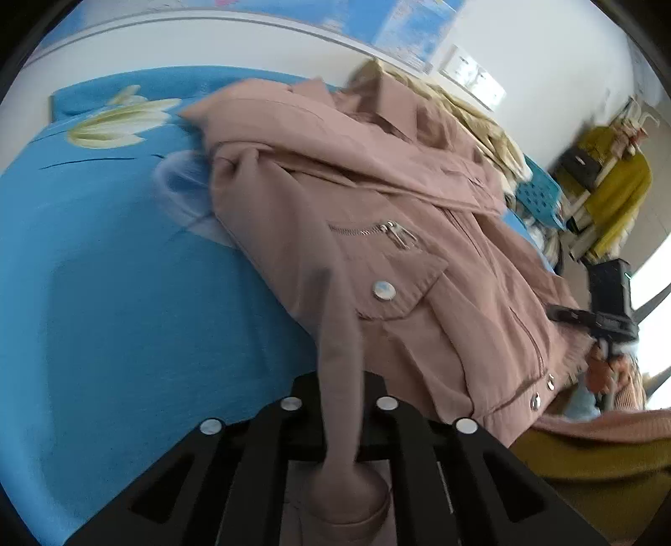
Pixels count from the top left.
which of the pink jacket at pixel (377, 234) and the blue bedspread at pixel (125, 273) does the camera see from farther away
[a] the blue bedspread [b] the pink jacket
[b]
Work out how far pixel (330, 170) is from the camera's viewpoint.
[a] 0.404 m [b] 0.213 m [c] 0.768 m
[b]
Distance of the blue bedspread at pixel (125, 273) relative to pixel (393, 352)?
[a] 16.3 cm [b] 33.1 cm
[a]
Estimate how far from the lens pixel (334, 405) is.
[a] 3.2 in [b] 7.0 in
[a]
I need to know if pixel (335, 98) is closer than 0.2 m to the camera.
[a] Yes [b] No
[b]
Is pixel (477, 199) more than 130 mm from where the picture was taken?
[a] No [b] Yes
[b]
